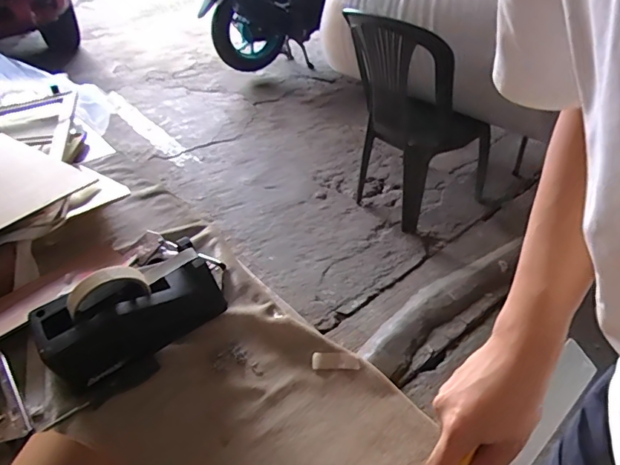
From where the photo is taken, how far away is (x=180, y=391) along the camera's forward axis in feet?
1.77

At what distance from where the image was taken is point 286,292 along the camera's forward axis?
1.72 meters

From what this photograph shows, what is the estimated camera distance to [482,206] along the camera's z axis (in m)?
2.02

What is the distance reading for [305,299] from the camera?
168.5 cm

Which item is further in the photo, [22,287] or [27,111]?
[27,111]

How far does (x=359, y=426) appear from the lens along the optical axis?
0.51 m

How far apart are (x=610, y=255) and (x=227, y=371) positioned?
418 mm

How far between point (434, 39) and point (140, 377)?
138.4 centimetres

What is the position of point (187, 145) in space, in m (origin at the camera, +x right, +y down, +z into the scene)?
(-0.666, -0.474, 2.607)

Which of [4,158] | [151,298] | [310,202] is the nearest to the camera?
[151,298]

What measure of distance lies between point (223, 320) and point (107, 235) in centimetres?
29.8

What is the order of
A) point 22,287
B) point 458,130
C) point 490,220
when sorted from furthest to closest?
1. point 490,220
2. point 458,130
3. point 22,287

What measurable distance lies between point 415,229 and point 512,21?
1.61m

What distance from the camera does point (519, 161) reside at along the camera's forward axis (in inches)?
84.80

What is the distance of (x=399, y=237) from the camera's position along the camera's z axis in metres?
1.93

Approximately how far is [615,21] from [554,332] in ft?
0.84

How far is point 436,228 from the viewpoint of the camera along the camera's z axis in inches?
77.42

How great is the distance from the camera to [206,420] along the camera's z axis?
51.5 cm

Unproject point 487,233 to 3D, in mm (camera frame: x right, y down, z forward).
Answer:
(679, 5, 1892)

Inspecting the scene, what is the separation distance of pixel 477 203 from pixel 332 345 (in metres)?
1.64

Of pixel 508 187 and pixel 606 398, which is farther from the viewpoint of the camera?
pixel 508 187

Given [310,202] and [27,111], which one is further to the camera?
[310,202]

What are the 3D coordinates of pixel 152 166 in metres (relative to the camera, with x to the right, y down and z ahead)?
(-0.809, -0.341, 2.455)
